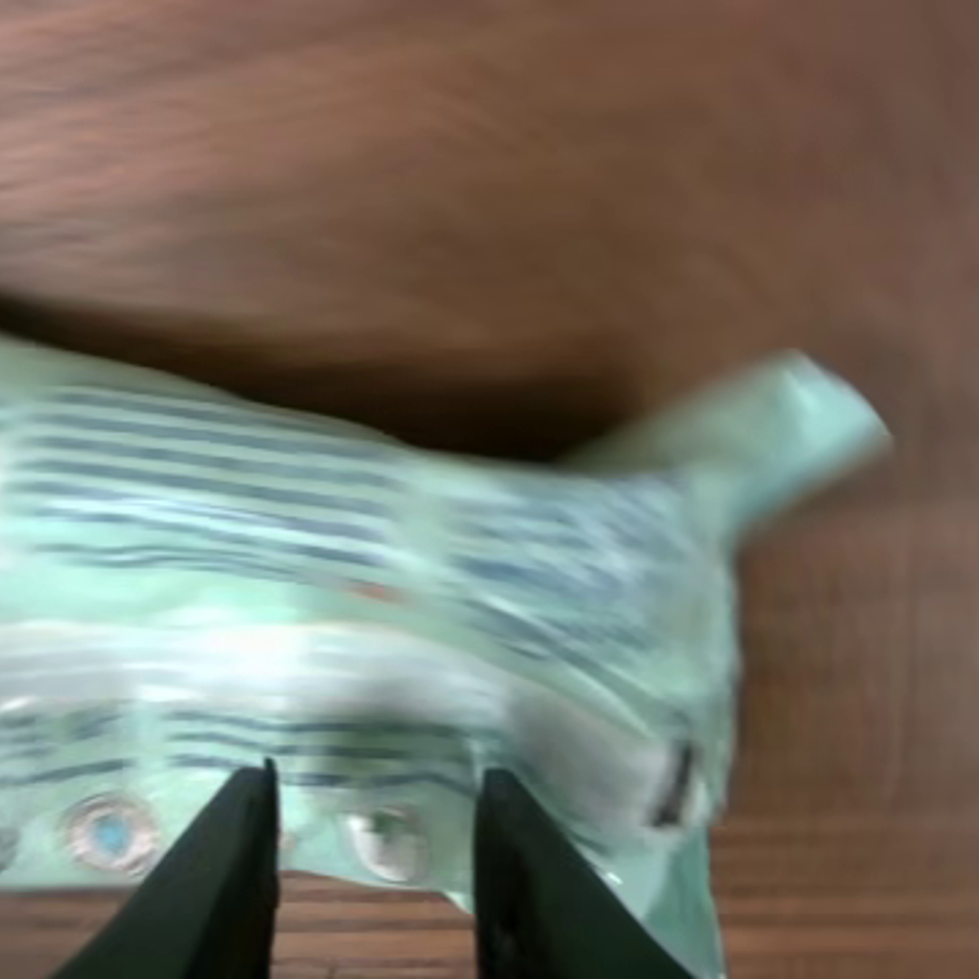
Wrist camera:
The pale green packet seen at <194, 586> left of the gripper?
Yes.
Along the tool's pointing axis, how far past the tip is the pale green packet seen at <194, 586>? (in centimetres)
Approx. 1.7 cm.
